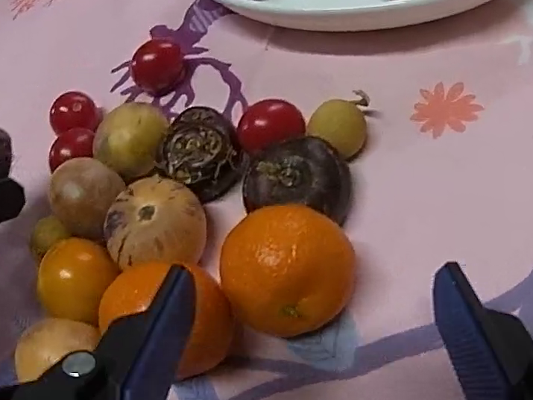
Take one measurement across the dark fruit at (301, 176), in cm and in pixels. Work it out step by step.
True span ≈ 4.0 cm
Opposite edges: (248, 169), (351, 183)
Span in the image = √((351 − 248)² + (183 − 169)²) = 104 px
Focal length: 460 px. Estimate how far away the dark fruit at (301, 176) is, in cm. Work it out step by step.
Depth = focal length × true span ÷ span in the image = 460 × 4.0 ÷ 104 = 17.7 cm
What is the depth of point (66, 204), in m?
0.178
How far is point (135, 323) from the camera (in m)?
0.089
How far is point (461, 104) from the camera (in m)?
0.206
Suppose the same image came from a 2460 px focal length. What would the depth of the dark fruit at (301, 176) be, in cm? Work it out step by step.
Depth = focal length × true span ÷ span in the image = 2460 × 4.0 ÷ 104 = 94.6 cm
